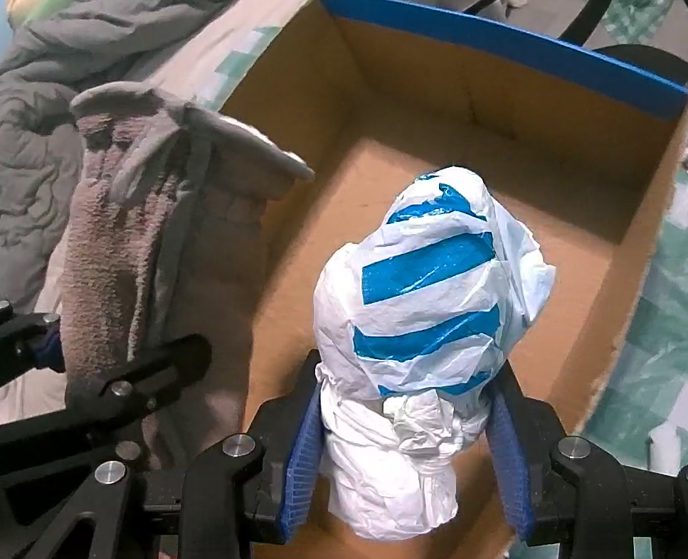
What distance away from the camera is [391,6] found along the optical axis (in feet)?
0.684

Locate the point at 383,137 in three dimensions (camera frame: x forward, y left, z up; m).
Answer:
(0.312, -0.028, 0.105)

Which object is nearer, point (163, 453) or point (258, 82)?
point (163, 453)

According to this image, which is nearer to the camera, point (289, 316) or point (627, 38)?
point (289, 316)

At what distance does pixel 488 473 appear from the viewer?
234 mm

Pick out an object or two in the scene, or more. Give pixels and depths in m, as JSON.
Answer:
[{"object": "rumpled grey duvet", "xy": [141, 1], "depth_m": 0.767}]

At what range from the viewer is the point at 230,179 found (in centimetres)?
13.6

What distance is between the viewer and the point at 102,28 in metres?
0.770

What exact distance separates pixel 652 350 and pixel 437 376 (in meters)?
0.209

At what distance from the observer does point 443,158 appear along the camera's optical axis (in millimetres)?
291

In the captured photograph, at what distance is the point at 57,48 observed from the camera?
2.545 feet

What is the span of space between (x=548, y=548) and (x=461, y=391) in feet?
0.691

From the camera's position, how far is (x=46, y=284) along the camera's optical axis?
85.4 cm

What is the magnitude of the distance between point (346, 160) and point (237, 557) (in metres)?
0.296

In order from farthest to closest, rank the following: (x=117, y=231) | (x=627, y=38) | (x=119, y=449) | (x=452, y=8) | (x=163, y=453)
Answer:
(x=627, y=38)
(x=452, y=8)
(x=163, y=453)
(x=117, y=231)
(x=119, y=449)

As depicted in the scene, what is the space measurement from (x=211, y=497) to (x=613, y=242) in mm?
258

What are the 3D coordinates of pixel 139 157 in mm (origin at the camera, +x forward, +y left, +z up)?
(121, 64, 36)

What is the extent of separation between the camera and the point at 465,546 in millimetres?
205
